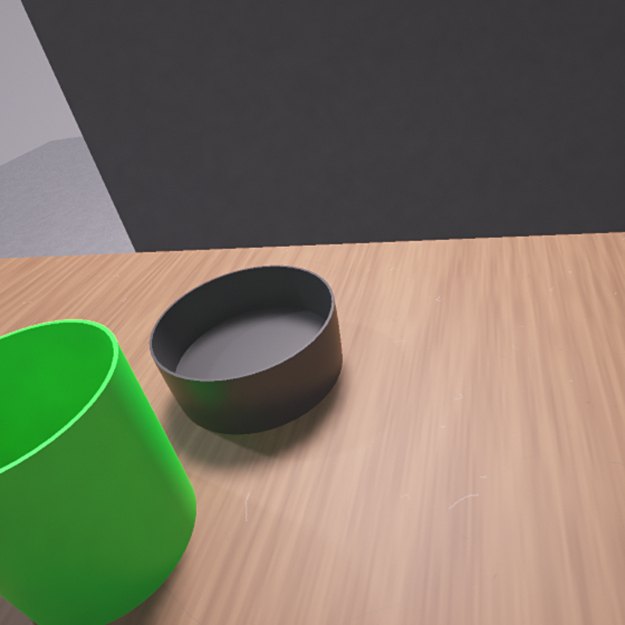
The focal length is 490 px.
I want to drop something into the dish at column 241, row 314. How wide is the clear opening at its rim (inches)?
4 inches.

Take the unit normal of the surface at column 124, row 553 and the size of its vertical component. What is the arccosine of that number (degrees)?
89 degrees.

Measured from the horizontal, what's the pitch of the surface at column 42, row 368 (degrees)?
89 degrees.

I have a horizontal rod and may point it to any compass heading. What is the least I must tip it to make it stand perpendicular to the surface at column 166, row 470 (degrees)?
1 degree.

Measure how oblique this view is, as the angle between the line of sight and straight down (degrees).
55 degrees.

